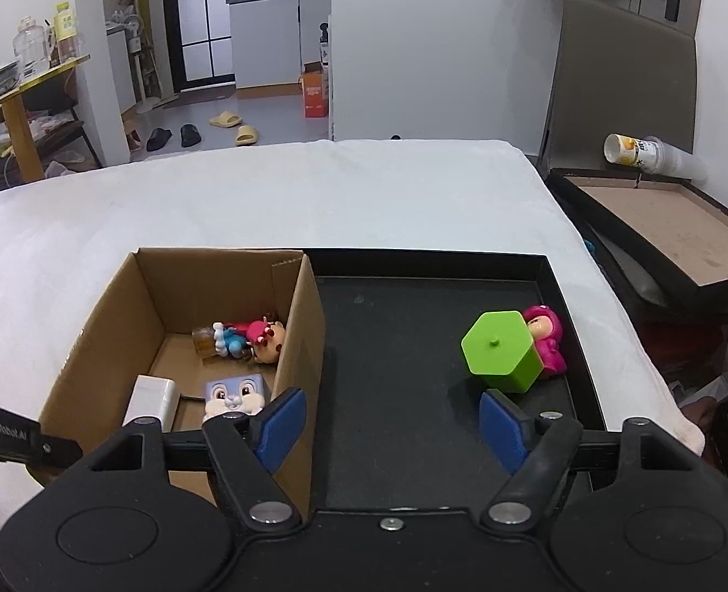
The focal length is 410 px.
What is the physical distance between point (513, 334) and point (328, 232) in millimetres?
279

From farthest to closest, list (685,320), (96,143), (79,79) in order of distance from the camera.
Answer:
(96,143) > (79,79) > (685,320)

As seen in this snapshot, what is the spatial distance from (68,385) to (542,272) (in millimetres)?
424

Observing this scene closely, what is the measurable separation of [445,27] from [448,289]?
137.5 cm

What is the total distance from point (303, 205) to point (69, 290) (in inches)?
13.39

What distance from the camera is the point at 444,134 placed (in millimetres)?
1614

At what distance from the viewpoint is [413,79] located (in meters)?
1.46

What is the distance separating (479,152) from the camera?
26.03 inches

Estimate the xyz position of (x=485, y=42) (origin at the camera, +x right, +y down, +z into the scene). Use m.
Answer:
(0.455, -0.989, 1.314)

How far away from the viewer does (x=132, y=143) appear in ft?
6.16

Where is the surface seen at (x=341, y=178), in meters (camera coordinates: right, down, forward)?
(-0.036, -0.175, 0.593)

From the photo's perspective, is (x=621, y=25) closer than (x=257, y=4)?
Yes

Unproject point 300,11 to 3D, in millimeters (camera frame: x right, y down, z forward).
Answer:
(-437, -1809, 2119)

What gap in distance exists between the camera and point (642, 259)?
44.5 centimetres

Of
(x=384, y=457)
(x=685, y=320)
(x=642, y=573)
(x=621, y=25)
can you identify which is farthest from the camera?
(x=621, y=25)

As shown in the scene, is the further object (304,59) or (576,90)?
(304,59)

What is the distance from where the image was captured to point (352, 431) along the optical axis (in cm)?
29.3

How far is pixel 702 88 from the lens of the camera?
599mm

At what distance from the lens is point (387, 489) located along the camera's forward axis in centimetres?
26.0

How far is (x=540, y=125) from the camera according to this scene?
152.7 cm

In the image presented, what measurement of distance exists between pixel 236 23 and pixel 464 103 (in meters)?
1.75

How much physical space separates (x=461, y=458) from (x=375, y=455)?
6.3cm

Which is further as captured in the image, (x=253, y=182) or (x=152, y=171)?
(x=152, y=171)
